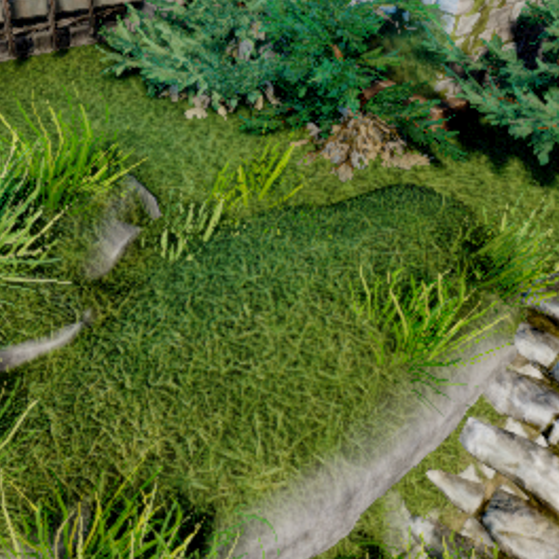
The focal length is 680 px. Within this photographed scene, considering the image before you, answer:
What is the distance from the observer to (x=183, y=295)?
13.7ft

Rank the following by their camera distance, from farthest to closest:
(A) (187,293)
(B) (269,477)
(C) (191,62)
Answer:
(C) (191,62)
(A) (187,293)
(B) (269,477)

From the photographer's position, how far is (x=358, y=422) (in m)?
3.79

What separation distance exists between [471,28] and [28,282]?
4.24 m

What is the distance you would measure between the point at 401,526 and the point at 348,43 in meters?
3.86

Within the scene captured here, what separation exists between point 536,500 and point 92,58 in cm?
541

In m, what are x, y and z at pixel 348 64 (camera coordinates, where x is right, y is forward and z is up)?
(0.56, 5.36, 1.75)

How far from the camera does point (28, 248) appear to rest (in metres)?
4.04

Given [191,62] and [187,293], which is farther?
[191,62]

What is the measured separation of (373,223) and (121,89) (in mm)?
2746

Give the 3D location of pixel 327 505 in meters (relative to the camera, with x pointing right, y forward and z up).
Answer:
(0.25, 3.56, -1.15)

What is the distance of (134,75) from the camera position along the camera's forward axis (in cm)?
634

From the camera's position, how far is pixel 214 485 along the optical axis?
3.34 m

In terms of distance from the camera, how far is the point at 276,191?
545 centimetres

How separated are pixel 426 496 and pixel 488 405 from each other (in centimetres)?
77

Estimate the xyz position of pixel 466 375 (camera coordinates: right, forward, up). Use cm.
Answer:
(122, 443, -61)

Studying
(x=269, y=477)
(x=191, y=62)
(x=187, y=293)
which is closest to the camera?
(x=269, y=477)

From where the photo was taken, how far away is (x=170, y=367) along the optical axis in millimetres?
3710

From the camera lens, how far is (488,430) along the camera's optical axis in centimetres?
472

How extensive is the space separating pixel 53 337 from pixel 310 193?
2.55m

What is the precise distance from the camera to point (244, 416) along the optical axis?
11.8ft

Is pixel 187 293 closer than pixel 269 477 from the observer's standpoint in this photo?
No
